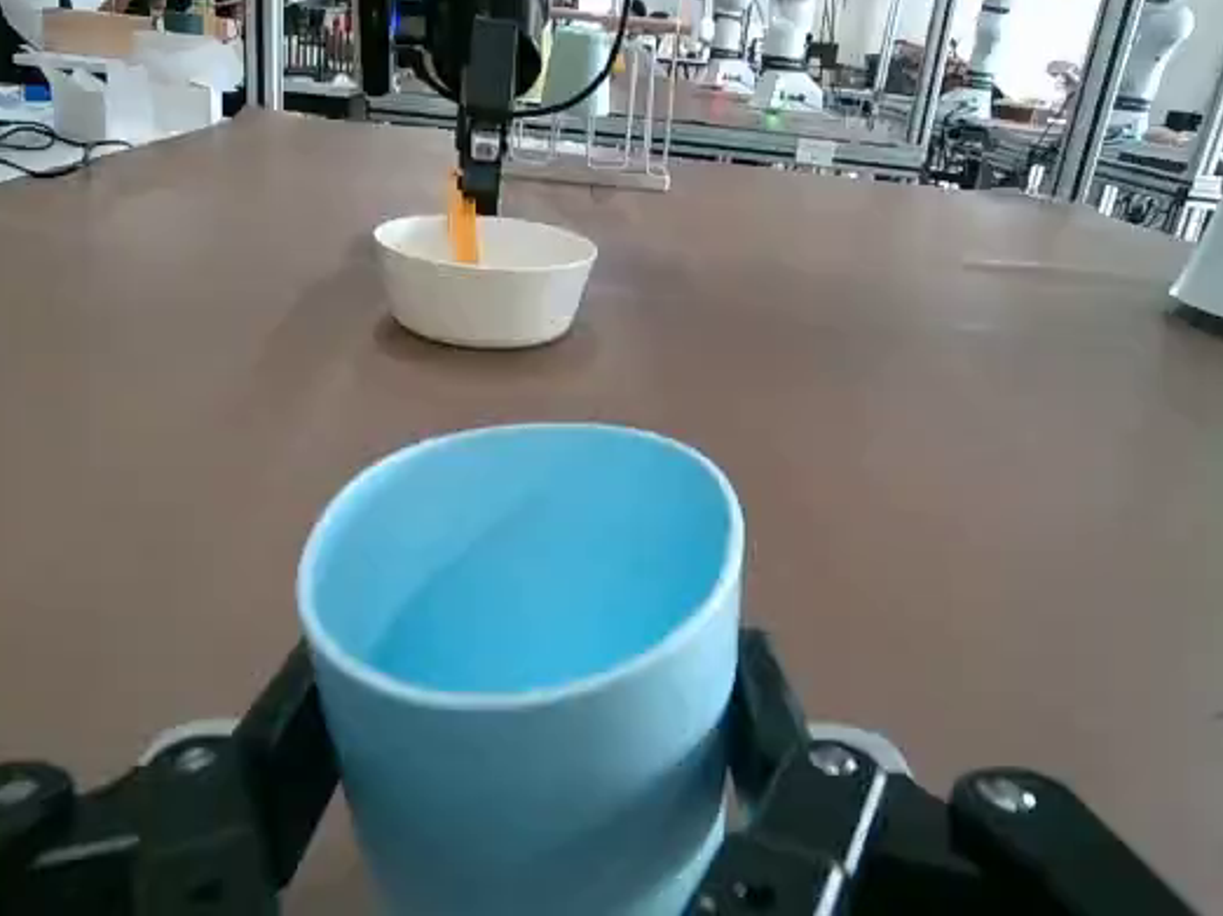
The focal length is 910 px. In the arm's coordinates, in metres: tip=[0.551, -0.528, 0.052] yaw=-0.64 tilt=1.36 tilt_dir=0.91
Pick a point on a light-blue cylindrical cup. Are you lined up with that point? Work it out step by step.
Light-blue cylindrical cup: pixel (518, 593)
Going straight down, the gripper lands at: (523, 897)
Gap right in the image ≈ -0.007 m
Gap up in the image ≈ 0.019 m
Image right, in the arm's axes = (cos(yaw), sin(yaw)) = (cos(-0.64), sin(-0.64)) = (0.802, -0.597)
Image up, in the arm's axes = (-sin(yaw), cos(yaw)) = (0.597, 0.802)
Move = gap right * image right + gap up * image up = -0.007 * (0.802, -0.597) + 0.019 * (0.597, 0.802) = (0.006, 0.019) m
Target = tip + move = (0.551, -0.528) + (0.006, 0.019) = (0.557, -0.509) m
Length of the move = sqrt(0.006^2 + 0.019^2) = 0.01992 m
Lined up (within 0.02 m)? 0.01992 < 0.02, so yes
